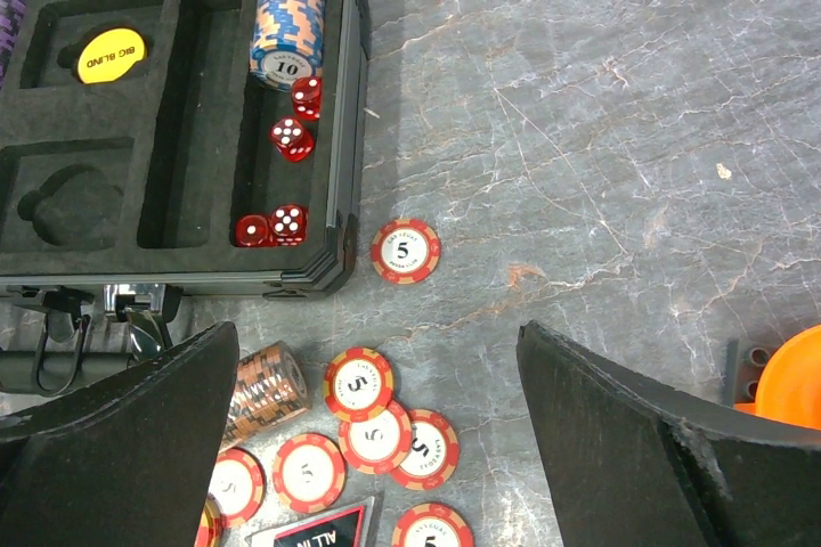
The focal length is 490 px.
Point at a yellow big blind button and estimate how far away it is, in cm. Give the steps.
Pixel: (113, 51)
Edges: (79, 76), (141, 35)
Size in pixels = √((141 − 79)² + (76 − 35)²) = 74 px
Actual size ≈ 4.8 cm
Distance = focal length × actual size ÷ size in pixels = 490 × 4.8 ÷ 74 = 31.8 cm
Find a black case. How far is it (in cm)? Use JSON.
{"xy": [144, 150], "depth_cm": 27.1}
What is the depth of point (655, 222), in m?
0.268
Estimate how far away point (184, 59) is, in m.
0.300
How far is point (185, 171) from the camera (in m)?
0.289
